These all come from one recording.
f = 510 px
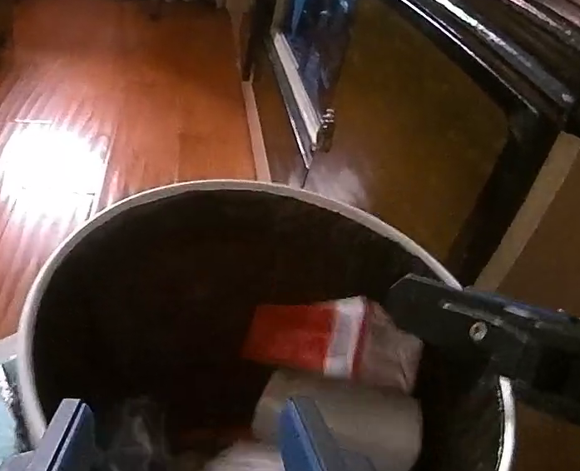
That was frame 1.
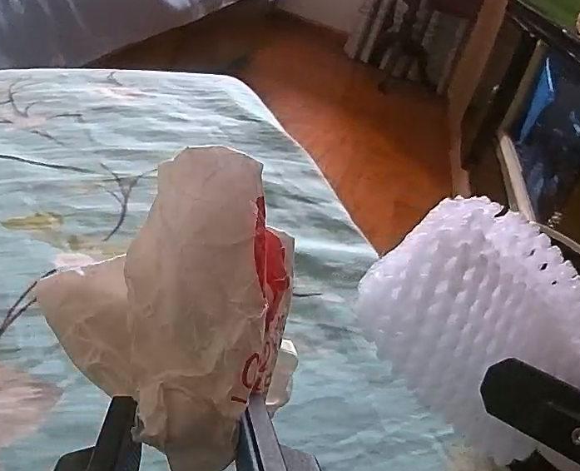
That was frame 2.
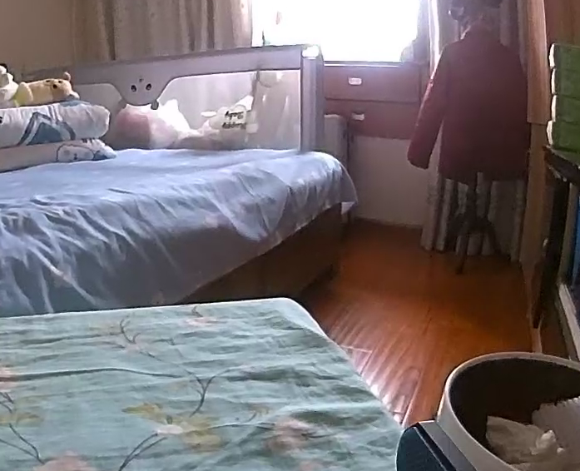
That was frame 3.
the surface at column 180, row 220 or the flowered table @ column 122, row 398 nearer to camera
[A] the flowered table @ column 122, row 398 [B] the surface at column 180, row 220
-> A
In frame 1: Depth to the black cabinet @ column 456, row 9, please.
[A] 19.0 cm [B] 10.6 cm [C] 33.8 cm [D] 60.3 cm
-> C
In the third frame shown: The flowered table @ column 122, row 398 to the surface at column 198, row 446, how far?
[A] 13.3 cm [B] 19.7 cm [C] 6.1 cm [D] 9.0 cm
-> D
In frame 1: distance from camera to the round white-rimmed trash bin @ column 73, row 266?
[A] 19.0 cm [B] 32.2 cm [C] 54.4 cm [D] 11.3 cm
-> A
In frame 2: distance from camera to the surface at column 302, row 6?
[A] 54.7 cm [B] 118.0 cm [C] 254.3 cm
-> C
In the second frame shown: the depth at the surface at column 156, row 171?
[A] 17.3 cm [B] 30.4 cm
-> B
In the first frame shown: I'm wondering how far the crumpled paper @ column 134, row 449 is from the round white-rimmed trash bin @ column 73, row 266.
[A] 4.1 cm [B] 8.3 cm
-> B
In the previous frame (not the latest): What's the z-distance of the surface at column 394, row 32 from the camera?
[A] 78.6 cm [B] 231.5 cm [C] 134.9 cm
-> B
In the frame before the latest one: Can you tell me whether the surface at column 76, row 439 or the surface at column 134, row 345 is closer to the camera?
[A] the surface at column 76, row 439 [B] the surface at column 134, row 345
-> B
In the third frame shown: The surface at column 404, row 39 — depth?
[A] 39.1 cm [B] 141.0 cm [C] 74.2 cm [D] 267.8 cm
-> D
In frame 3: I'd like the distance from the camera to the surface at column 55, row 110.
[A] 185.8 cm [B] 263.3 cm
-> A
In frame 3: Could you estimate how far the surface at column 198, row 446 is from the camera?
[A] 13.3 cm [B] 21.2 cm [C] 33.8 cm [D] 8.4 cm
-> C
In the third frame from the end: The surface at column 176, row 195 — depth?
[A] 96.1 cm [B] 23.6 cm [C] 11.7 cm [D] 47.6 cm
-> B
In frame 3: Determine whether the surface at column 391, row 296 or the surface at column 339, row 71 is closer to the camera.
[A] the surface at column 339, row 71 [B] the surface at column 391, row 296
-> B
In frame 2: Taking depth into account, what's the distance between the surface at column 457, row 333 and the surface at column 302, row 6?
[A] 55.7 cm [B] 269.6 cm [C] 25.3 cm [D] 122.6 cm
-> B
